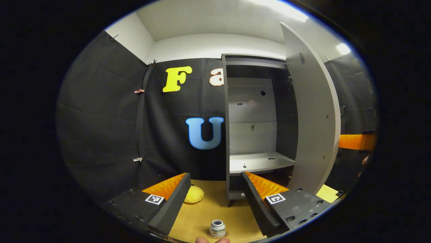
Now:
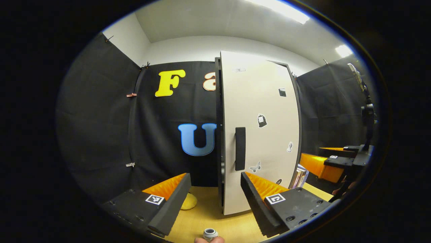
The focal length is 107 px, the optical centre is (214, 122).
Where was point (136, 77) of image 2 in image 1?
[143, 73]
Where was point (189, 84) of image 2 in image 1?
[196, 80]
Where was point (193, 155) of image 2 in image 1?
[200, 149]
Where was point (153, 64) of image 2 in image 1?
[160, 61]
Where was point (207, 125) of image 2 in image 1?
[214, 118]
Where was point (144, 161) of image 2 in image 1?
[152, 155]
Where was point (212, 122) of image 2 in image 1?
[219, 116]
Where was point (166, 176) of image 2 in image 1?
[173, 170]
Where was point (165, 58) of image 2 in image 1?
[171, 55]
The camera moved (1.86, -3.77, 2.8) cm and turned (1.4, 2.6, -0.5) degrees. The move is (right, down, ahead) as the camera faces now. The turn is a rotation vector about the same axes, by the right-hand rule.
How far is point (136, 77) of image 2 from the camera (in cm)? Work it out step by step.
Same point in image 1: (143, 73)
Lens distortion: too large to triangulate
Depth ~ 81.5 cm
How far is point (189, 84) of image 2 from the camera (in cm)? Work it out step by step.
Same point in image 1: (196, 80)
Lens distortion: too large to triangulate
Depth ~ 91.0 cm
